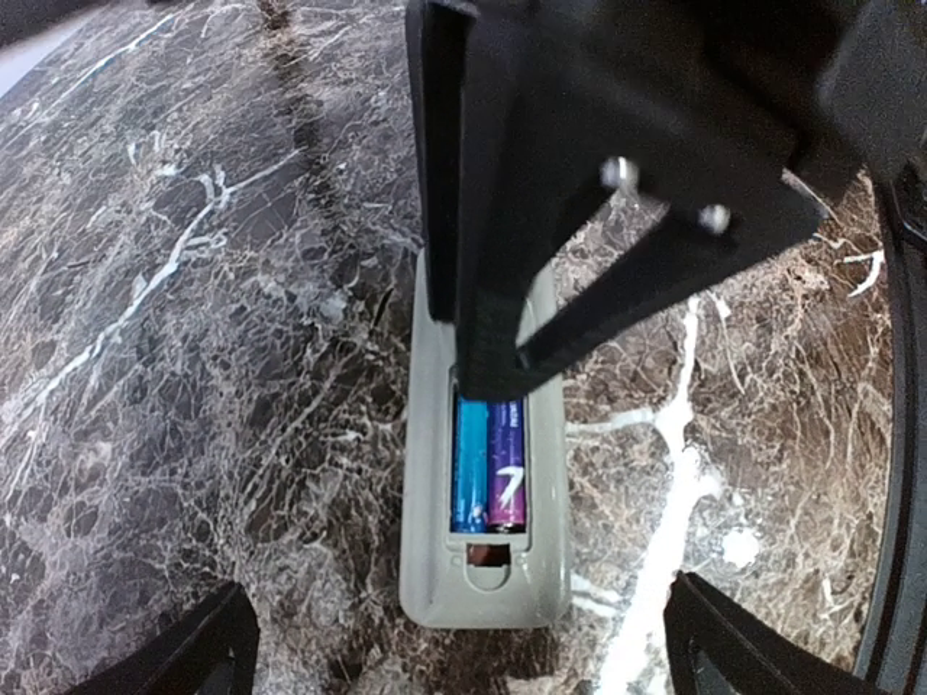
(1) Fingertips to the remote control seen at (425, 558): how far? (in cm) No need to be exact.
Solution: 4 cm
